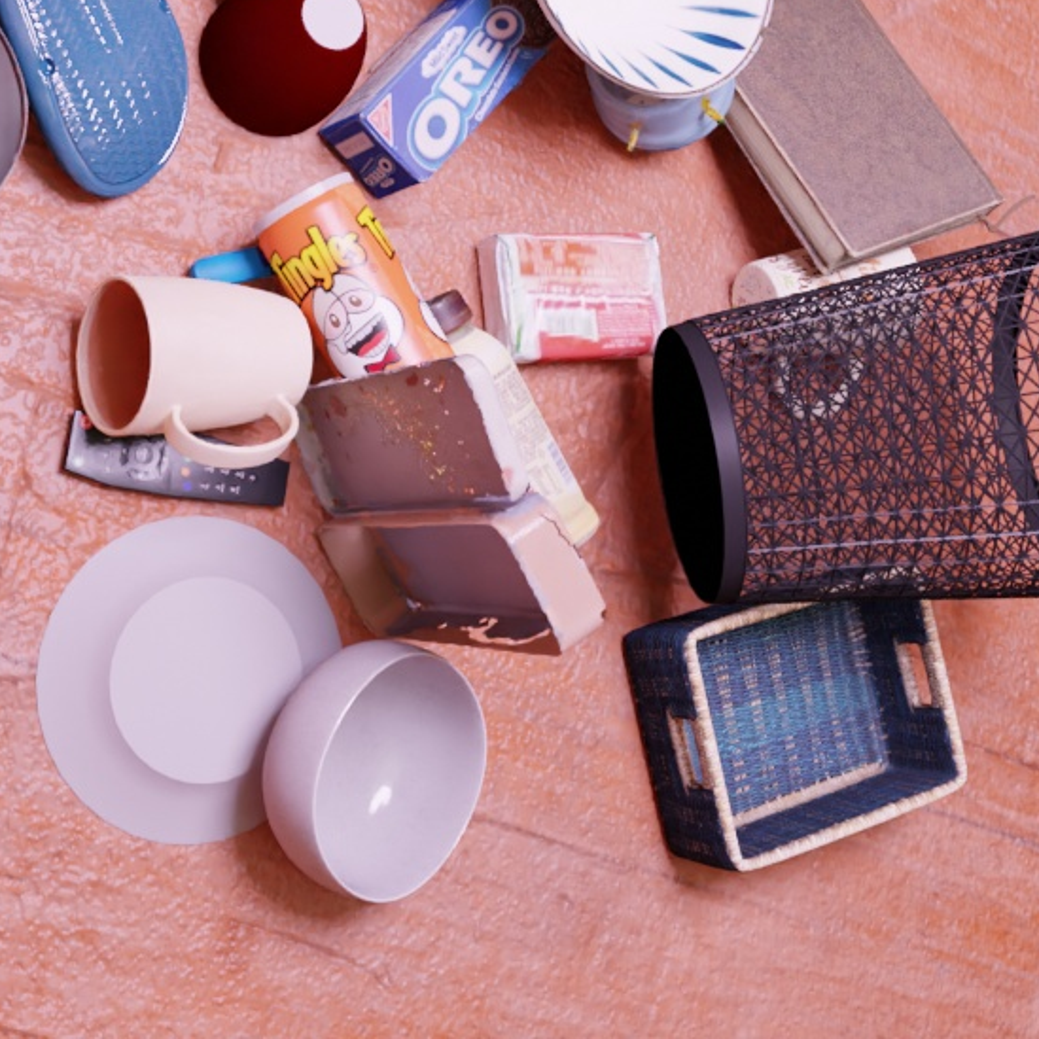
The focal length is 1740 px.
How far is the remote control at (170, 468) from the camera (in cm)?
93.4
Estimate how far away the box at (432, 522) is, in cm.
88.0
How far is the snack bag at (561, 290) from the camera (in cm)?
104.4
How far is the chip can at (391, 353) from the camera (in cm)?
94.2
